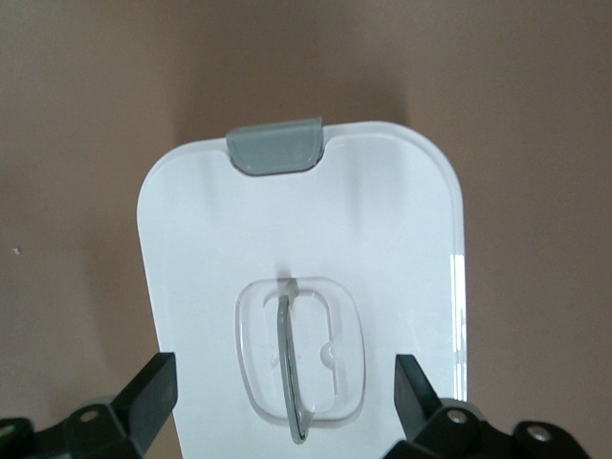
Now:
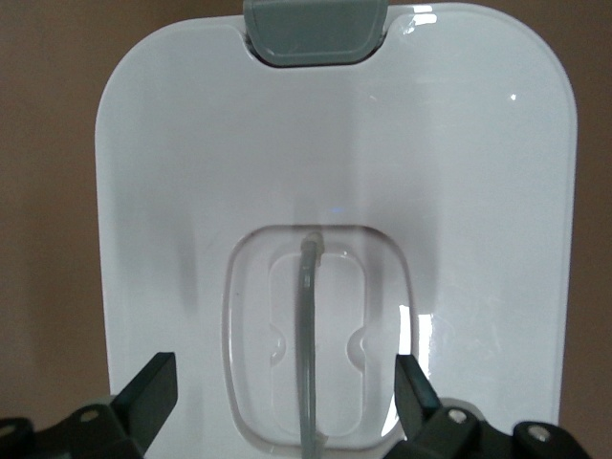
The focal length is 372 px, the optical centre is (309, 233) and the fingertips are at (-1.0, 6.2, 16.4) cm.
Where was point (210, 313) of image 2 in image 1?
[228, 335]
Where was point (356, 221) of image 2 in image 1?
[318, 274]
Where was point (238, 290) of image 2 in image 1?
[244, 321]
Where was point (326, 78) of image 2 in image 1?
[287, 182]
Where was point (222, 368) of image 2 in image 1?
[239, 371]
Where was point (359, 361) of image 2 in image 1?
[329, 364]
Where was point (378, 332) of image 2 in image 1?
[340, 344]
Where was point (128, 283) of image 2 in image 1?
[172, 315]
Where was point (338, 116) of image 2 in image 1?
[298, 206]
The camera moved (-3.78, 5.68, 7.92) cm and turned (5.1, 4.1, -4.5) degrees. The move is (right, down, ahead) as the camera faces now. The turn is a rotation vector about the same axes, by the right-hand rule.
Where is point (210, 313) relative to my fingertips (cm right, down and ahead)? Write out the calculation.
Match in image 1: (228, 335)
Lens distortion: small
Corrected for the turn = (228, 335) rotated by (-5.1, -4.1, 4.5) degrees = (187, 366)
Parallax in y = 366 - 313 = 53 px
Pixels from centre = 366 - 233 = 133 px
Depth = (focal length · move down - pixels from centre · move ahead) / parallax = (372 · 5.68 - 133 · 7.92) / 53 = (2112.96 - 1053.36) / 53 = 1059.6 / 53 = 20.0 cm
Right of the camera = (x - centre x) · depth / focal length = (210 - 309) · 20.0 / 372 = -5.3 cm
Down from the camera = (y - centre y) · depth / focal length = (313 - 233) · 20.0 / 372 = 4.3 cm
From the fingertips = (right, down, depth) - fingertips = (-5.3, 4.3, 20.0) - (-1.0, 6.2, 16.4) = (-4.3, -1.9, 3.6) cm
If I closed now, would that point be between the fingertips? no
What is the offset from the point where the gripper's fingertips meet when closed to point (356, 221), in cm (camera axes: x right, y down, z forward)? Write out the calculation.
Match in image 1: (318, 274)
Lens distortion: small
Corrected for the turn = (318, 274) rotated by (-5.1, -4.1, 4.5) degrees = (287, 308)
Parallax in y = 308 - 221 = 87 px
Pixels from centre = 308 - 233 = 75 px
Depth = (focal length · move down - pixels from centre · move ahead) / parallax = (372 · 5.68 - 75 · 7.92) / 87 = (2112.96 - 594) / 87 = 1518.96 / 87 = 17.5 cm
Right of the camera = (x - centre x) · depth / focal length = (356 - 309) · 17.5 / 372 = 2.2 cm
Down from the camera = (y - centre y) · depth / focal length = (221 - 233) · 17.5 / 372 = -0.6 cm
From the fingertips = (right, down, depth) - fingertips = (2.2, -0.6, 17.5) - (-1.0, 6.2, 16.4) = (3.2, -6.8, 1.1) cm
If I closed now, would that point be between the fingertips? no
